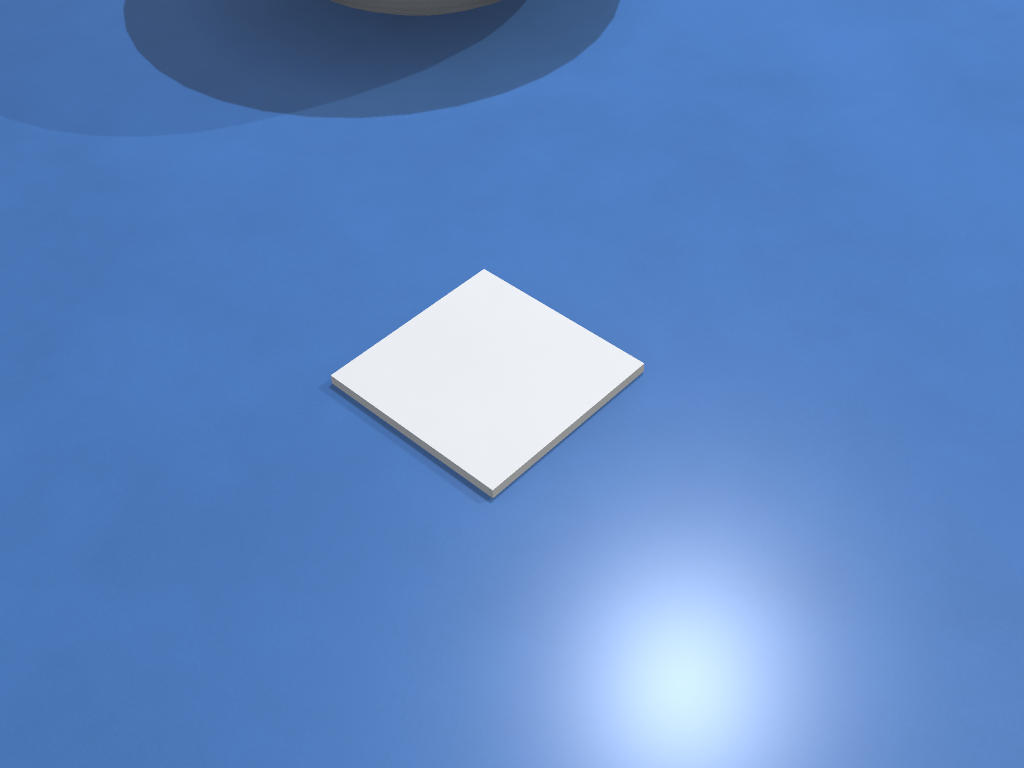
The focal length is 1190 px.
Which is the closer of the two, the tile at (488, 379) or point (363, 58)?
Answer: the tile at (488, 379)
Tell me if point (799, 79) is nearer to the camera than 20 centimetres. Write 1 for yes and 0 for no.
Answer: 0
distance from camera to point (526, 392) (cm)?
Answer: 31.9 centimetres
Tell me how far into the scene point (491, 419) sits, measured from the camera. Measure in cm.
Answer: 31.2 centimetres
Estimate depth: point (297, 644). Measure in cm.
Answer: 26.8 centimetres
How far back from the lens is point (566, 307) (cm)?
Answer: 34.8 centimetres
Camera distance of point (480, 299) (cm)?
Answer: 34.6 centimetres
